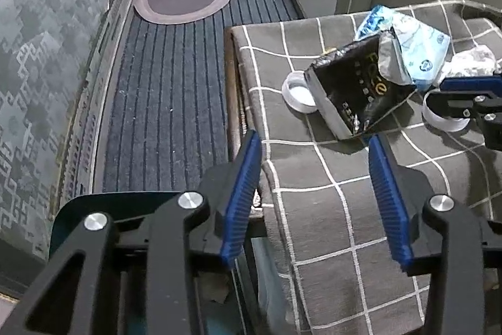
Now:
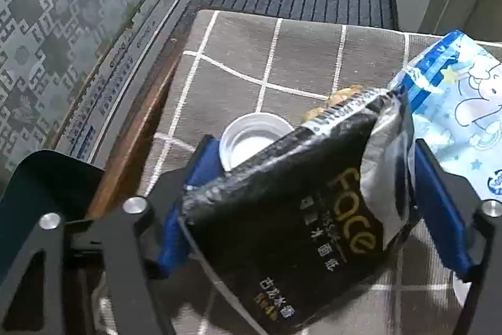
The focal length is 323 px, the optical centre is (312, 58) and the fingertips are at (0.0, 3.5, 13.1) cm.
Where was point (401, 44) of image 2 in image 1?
[350, 20]
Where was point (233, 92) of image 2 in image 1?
[276, 63]
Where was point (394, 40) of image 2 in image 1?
[346, 19]
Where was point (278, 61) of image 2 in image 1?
[289, 44]
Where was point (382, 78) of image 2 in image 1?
[347, 39]
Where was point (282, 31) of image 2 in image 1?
[285, 28]
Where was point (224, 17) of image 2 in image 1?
[249, 26]
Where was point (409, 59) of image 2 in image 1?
[357, 25]
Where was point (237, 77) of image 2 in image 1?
[273, 55]
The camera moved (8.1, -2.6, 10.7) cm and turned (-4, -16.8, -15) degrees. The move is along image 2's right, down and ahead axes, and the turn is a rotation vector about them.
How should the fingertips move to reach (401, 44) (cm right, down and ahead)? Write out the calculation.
Match in image 1: (350, 20)
Lens distortion: small
Corrected for the turn = (350, 20) rotated by (4, 16.8, 15) degrees = (465, 18)
Disparity in x = 465 - 401 = 64 px
Pixels from centre = 465 - 312 = 153 px
Depth = (focal length * move right - pixels from centre * move ahead) / disparity = (323 * 8.1 - 153 * 10.7) / 64 = (2616.3 - 1637.1) / 64 = 979.2 / 64 = 15.3 cm
Right of the camera = (x - centre x) * depth / focal length = (401 - 312) * 15.3 / 323 = 4.2 cm
Down from the camera = (y - centre y) * depth / focal length = (44 - 58) * 15.3 / 323 = -0.7 cm
Offset = (right, down, depth) - fingertips = (4.2, -0.7, 15.3) - (0.0, 3.5, 13.1) = (4.2, -4.2, 2.2) cm
Is that point where the fingertips would close? no
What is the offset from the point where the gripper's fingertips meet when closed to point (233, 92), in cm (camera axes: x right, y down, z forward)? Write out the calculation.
Match in image 1: (276, 63)
Lens distortion: small
Corrected for the turn = (276, 63) rotated by (4, 16.8, 15) degrees = (373, 43)
Disparity in x = 373 - 233 = 140 px
Pixels from centre = 373 - 312 = 61 px
Depth = (focal length * move right - pixels from centre * move ahead) / disparity = (323 * 8.1 - 61 * 10.7) / 140 = (2616.3 - 652.7) / 140 = 1963.6 / 140 = 14.0 cm
Right of the camera = (x - centre x) * depth / focal length = (233 - 312) * 14.0 / 323 = -3.4 cm
Down from the camera = (y - centre y) * depth / focal length = (92 - 58) * 14.0 / 323 = 1.5 cm
Offset = (right, down, depth) - fingertips = (-3.4, 1.5, 14.0) - (0.0, 3.5, 13.1) = (-3.4, -2.0, 0.9) cm
Is that point where the fingertips would close? no
